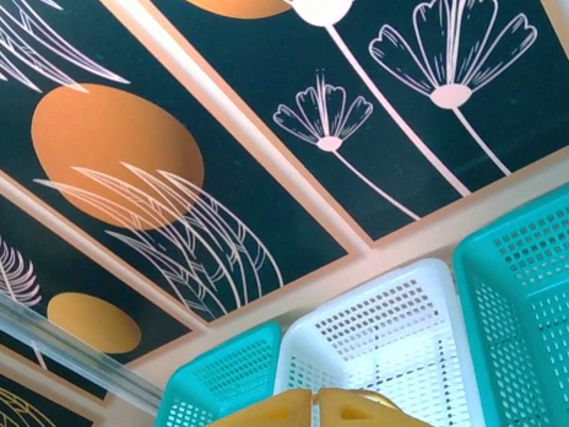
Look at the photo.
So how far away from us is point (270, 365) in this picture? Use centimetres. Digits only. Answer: 75.6
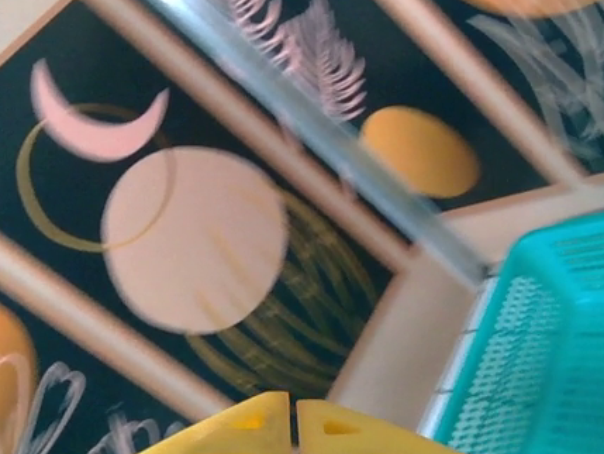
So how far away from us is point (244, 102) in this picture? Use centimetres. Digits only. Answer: 80.7
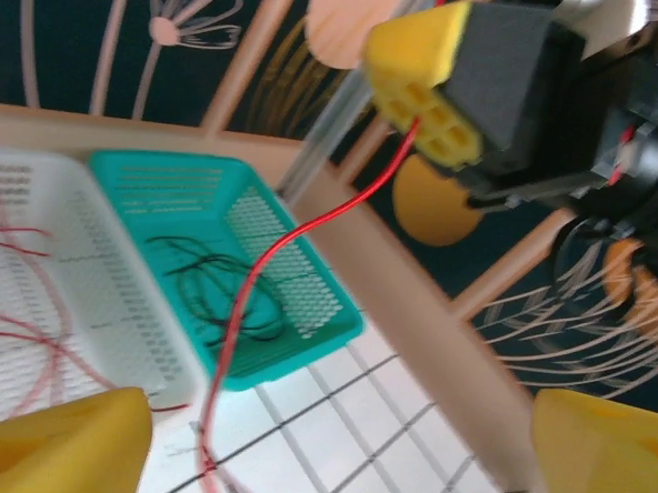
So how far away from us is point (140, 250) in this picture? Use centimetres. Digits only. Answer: 47.3
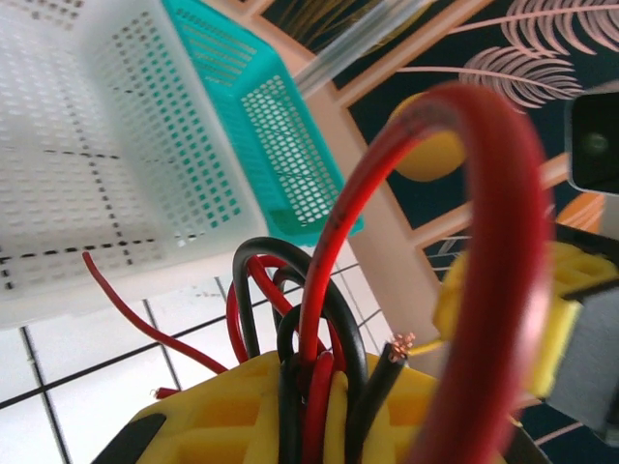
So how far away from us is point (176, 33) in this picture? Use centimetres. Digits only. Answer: 40.5
